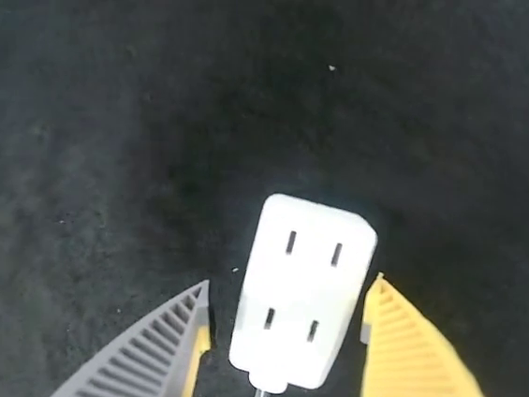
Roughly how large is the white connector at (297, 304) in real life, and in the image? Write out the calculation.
Physical size: about 5.5 cm
Edge pixels: (274, 392), (324, 206)
Size in pixels = sqrt((324 - 274)^2 + (392 - 206)^2) = 193 px
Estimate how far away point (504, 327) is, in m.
0.14
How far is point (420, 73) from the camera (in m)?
0.13
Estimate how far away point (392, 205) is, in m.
0.13
